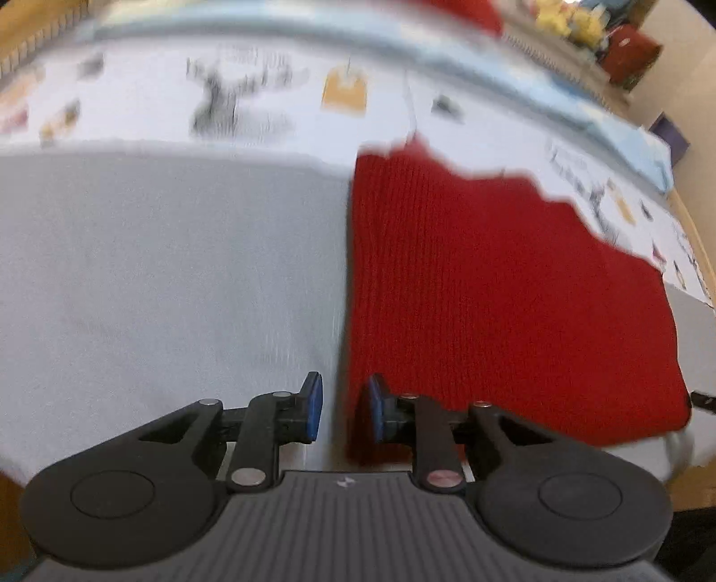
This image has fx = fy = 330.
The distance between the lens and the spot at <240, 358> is 22.1 centimeters.
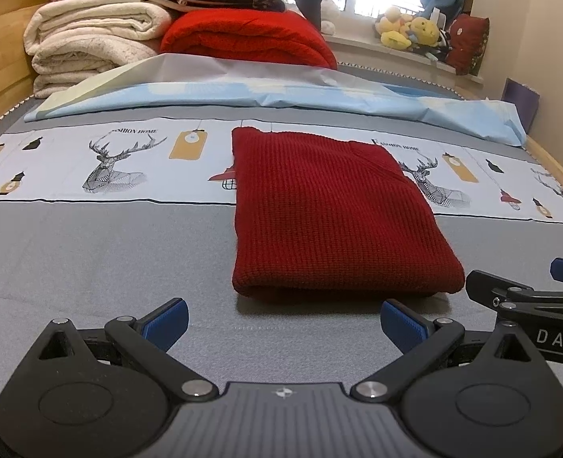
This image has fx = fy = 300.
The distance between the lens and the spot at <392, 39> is 118.8 centimeters.
